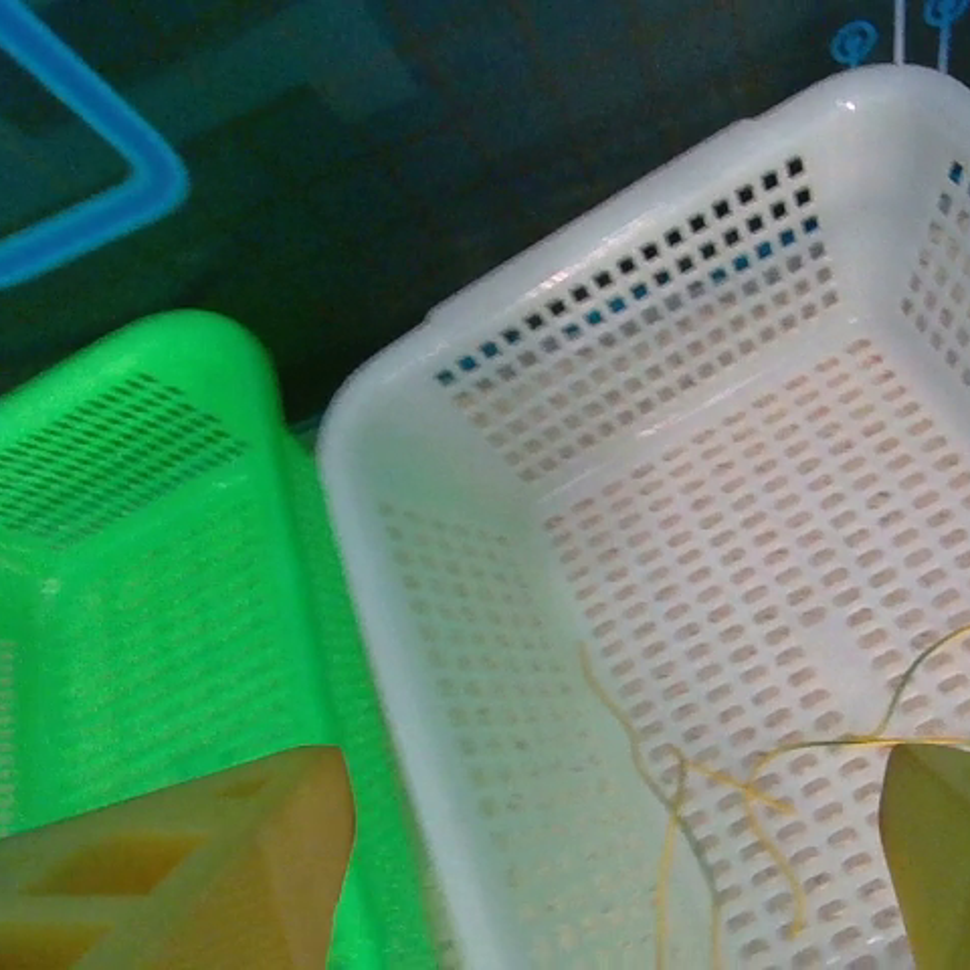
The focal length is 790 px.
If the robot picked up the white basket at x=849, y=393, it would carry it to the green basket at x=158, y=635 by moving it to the left in the frame.
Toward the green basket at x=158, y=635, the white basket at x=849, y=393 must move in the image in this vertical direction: down.
